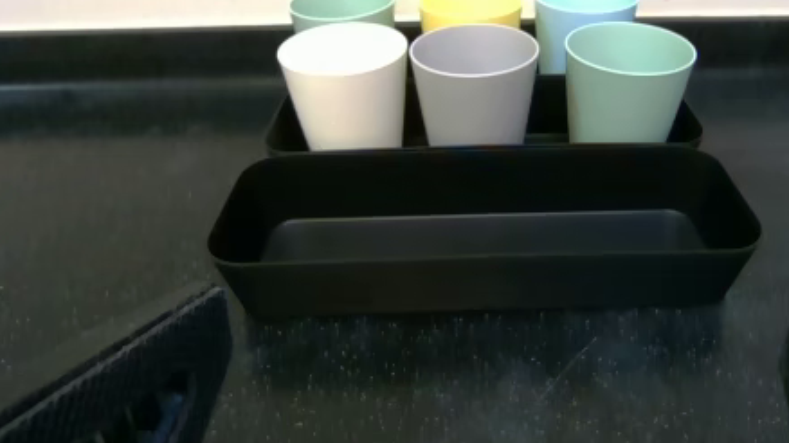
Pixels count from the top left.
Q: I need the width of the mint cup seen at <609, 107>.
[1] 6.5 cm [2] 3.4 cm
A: [1]
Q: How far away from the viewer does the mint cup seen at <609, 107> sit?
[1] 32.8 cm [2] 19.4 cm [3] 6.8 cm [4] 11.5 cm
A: [1]
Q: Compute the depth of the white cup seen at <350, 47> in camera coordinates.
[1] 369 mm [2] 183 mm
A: [1]
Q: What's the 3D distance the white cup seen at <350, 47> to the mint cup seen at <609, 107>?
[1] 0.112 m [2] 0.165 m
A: [2]
